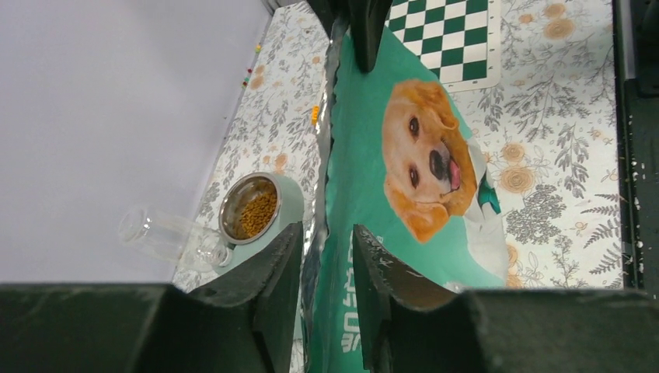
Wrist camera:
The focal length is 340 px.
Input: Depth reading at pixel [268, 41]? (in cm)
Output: I'd estimate 85.6 cm.
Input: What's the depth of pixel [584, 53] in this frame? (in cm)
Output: About 47.7 cm from the camera.
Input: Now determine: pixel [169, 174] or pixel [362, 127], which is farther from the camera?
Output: That would be pixel [169, 174].
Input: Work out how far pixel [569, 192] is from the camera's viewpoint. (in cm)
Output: 41.7 cm.
